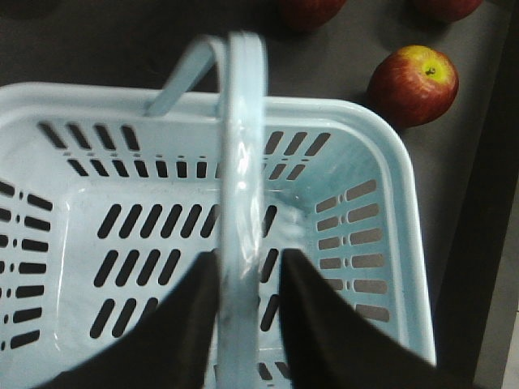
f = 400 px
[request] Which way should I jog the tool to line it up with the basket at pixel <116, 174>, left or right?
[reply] Left.
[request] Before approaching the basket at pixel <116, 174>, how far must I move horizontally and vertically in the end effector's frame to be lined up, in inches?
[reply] 4.3 inches left; 2.0 inches down.
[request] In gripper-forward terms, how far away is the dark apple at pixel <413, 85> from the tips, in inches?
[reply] About 10.0 inches.
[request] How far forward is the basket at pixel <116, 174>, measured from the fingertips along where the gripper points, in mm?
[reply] About 217 millimetres.
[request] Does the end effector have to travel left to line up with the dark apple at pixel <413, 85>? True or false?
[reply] False.
